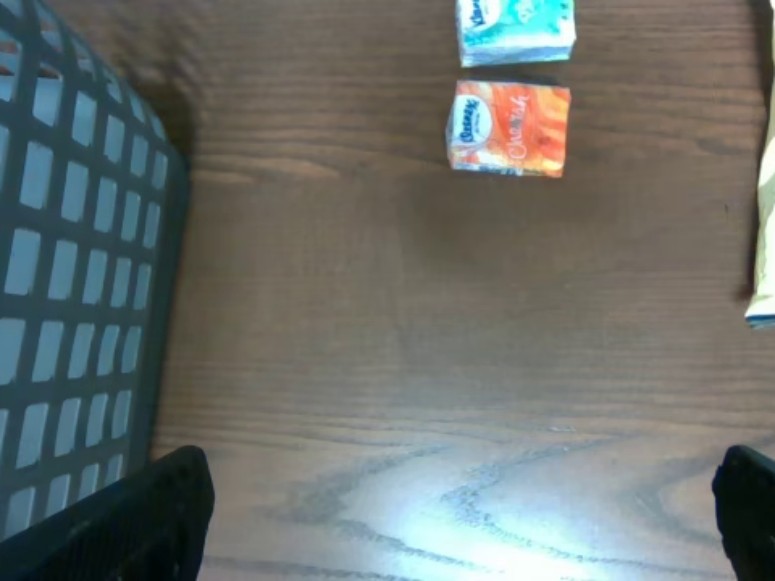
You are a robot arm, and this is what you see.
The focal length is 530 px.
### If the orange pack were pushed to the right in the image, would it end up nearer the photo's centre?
no

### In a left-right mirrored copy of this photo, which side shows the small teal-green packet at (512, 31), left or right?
left

